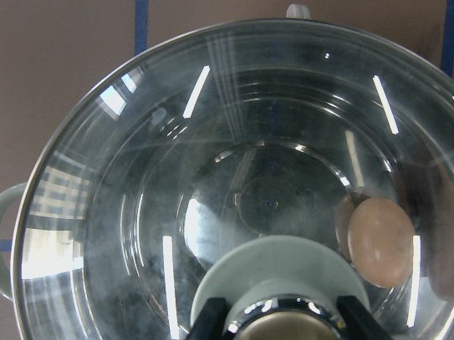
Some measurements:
**If the camera were centred on the lid and should pan to centre the egg seen at (380, 227), which pan direction would be an error, right or left?**
left

**If a visual-servo error is the lid's pixel position minus the egg seen at (380, 227)'s, does the x part of that error point left or right?**
left

